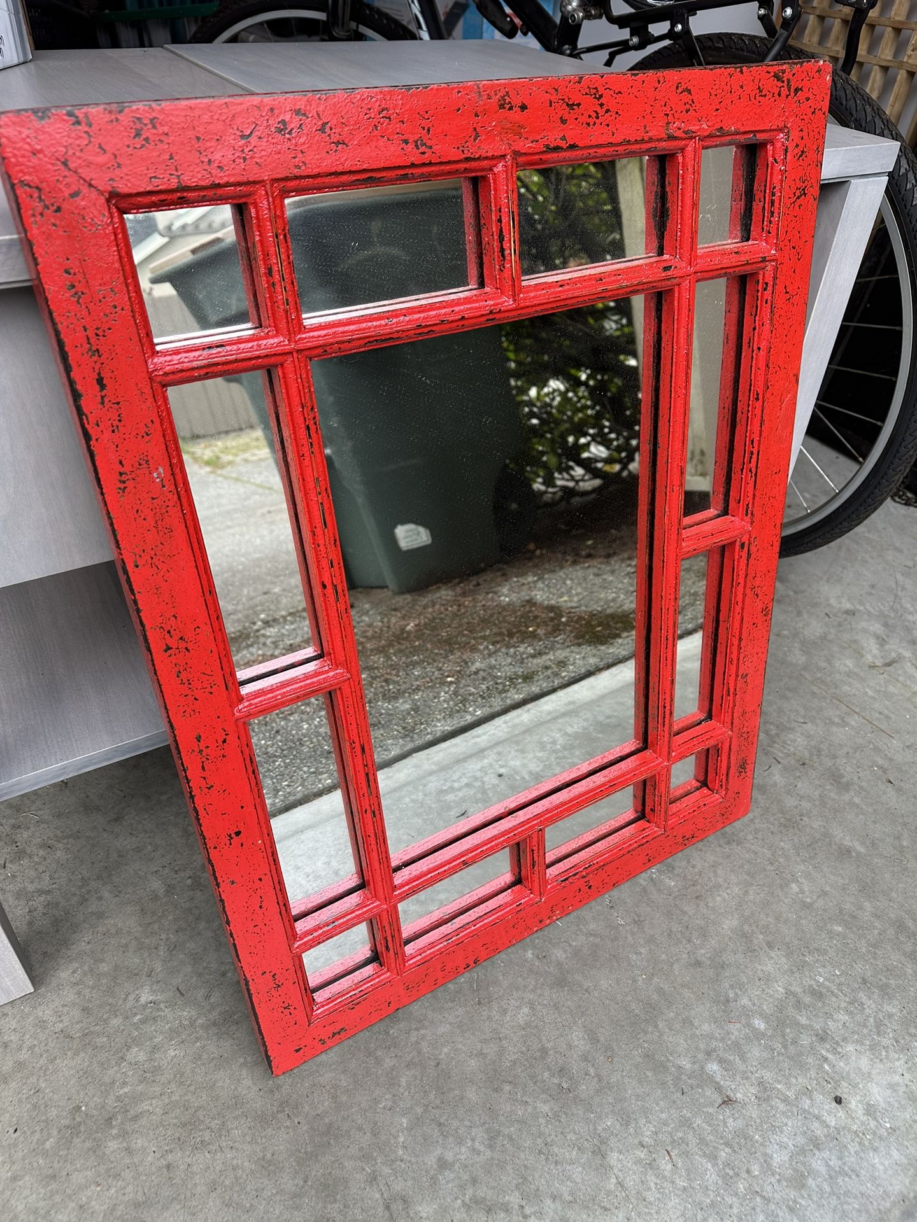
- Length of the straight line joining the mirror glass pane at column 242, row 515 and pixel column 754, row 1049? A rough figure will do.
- ~1.0 m
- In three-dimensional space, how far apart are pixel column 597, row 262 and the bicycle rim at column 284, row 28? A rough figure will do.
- ~2.0 m
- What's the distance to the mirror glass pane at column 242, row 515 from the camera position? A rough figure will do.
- ~1.3 m
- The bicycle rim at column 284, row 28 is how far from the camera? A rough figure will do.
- ~2.9 m
